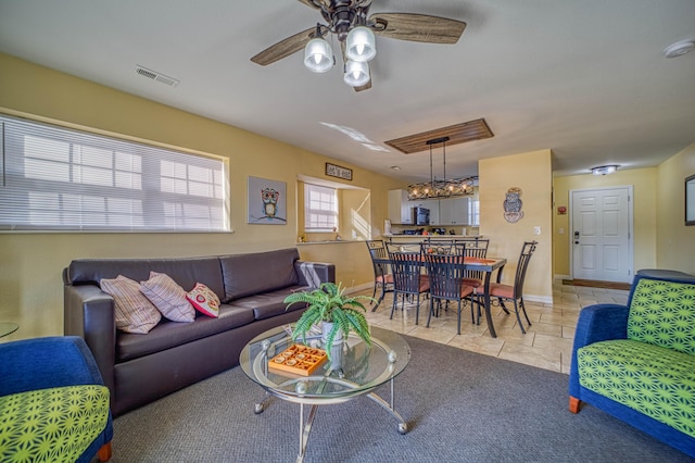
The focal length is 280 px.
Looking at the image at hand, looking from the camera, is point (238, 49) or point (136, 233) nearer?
point (238, 49)

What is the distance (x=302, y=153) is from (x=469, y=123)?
7.91 ft

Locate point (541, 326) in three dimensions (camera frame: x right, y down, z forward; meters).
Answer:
(2.28, 1.12, 3.27)

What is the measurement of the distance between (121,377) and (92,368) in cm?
49

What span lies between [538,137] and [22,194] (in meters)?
5.44

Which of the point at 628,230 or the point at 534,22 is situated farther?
the point at 628,230

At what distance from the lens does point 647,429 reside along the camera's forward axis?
136 cm

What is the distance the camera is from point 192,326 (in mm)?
2064

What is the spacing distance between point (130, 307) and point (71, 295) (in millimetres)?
394

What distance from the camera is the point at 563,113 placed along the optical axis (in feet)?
9.95

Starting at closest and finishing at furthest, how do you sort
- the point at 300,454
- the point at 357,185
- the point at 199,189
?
the point at 300,454 < the point at 199,189 < the point at 357,185

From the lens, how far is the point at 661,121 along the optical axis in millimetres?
3232

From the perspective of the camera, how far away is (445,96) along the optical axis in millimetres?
2662

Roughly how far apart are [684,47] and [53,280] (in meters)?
4.96

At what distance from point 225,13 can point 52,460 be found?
7.32ft

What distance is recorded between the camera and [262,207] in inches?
147

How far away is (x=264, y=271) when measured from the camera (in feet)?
10.6

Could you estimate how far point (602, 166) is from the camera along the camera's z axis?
17.9 ft

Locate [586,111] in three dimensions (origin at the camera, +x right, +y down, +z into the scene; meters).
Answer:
(2.57, -1.29, 2.98)

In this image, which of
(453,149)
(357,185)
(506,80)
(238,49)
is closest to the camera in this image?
(238,49)

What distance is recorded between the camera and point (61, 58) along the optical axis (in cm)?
208

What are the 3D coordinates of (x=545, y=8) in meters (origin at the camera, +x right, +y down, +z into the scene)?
(1.15, -1.29, 1.61)

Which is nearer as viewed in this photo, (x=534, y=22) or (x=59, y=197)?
(x=534, y=22)
